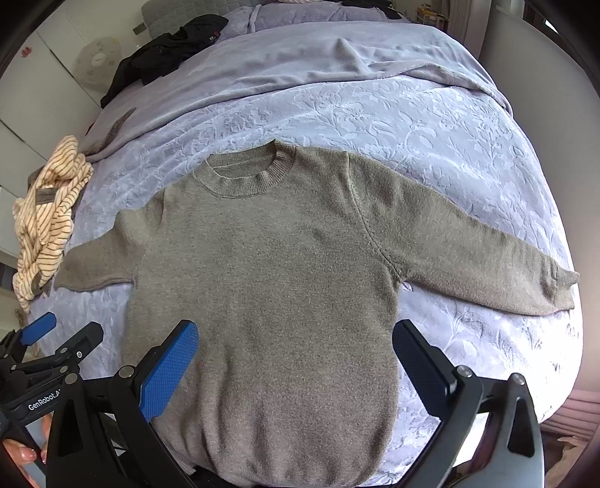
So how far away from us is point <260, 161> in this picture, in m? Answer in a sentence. From the viewpoint of this photo, point <260, 161> is 0.340 m away.
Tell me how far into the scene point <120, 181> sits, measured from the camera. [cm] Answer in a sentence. The camera sees point <120, 181> at a depth of 43.8 cm.
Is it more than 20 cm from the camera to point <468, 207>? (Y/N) Y
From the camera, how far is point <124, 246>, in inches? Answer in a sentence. The camera is separated from point <124, 246> by 14.0 in.
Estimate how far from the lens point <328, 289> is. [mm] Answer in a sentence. In this image, the depth of point <328, 289> is roughly 271 mm.
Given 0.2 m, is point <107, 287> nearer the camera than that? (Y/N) N
